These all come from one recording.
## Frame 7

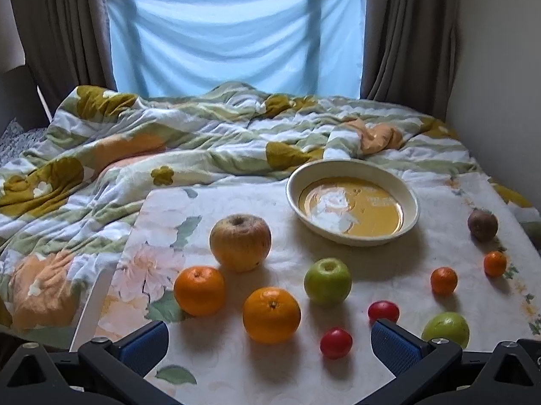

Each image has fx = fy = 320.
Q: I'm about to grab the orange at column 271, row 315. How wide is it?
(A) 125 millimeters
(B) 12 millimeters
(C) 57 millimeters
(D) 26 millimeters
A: (C)
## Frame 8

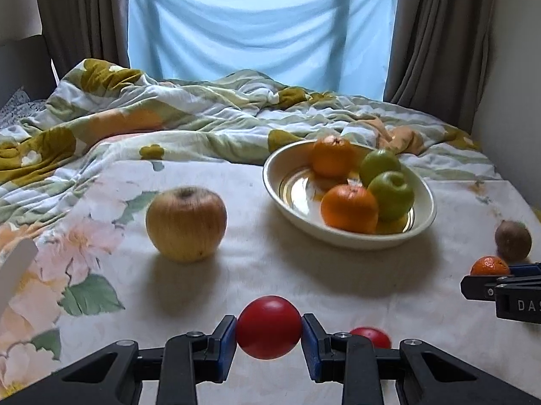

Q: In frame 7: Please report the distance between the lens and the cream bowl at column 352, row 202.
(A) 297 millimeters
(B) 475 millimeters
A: (B)
